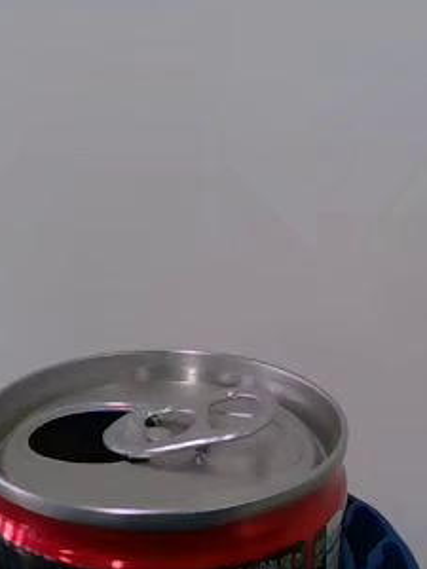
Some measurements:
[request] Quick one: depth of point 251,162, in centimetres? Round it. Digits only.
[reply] 24
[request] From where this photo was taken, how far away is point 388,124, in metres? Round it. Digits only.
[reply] 0.23
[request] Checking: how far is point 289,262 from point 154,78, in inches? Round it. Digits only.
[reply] 3
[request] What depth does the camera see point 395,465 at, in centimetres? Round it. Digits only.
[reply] 26
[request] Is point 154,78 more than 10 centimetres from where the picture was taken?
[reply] Yes.
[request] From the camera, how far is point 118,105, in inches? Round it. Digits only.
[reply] 10
